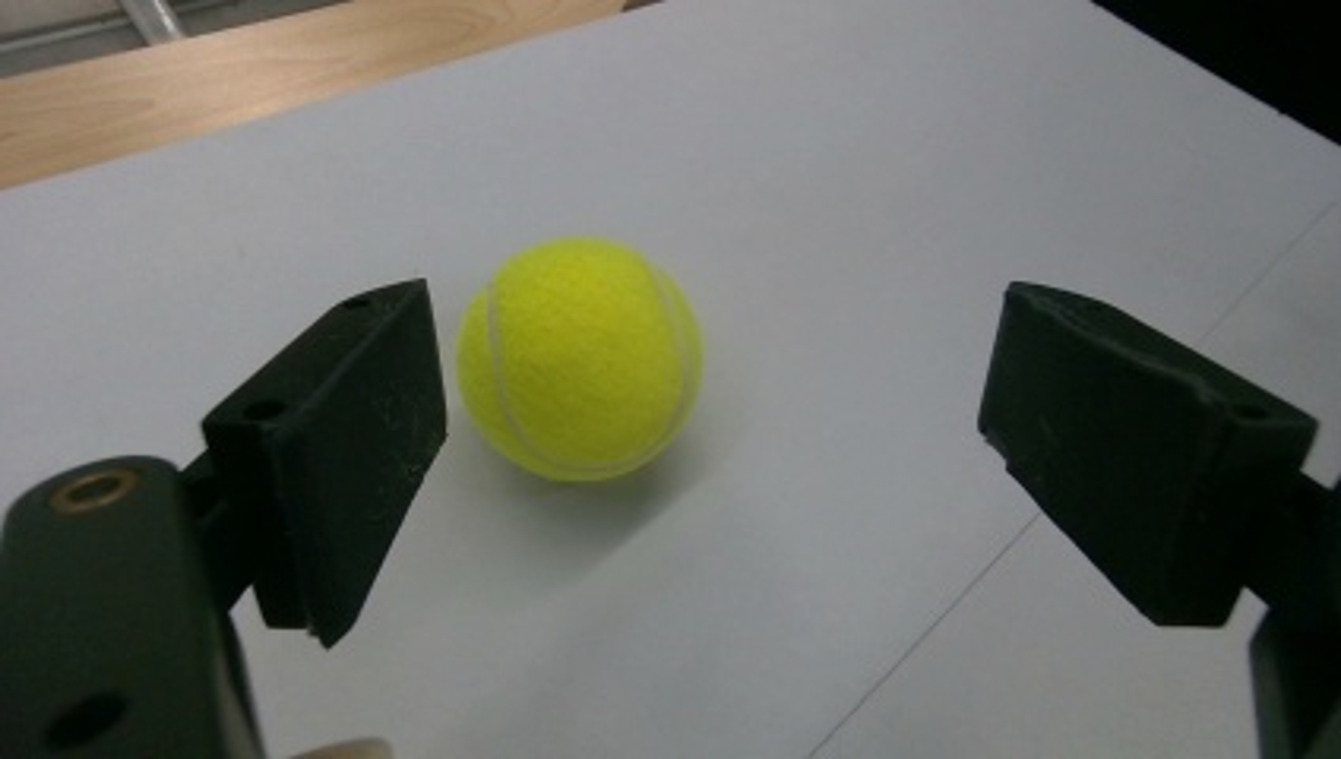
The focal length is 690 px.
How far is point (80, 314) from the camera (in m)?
0.215
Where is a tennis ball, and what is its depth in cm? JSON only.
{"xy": [580, 343], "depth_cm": 16.1}
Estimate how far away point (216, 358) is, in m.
0.213
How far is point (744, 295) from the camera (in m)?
0.258
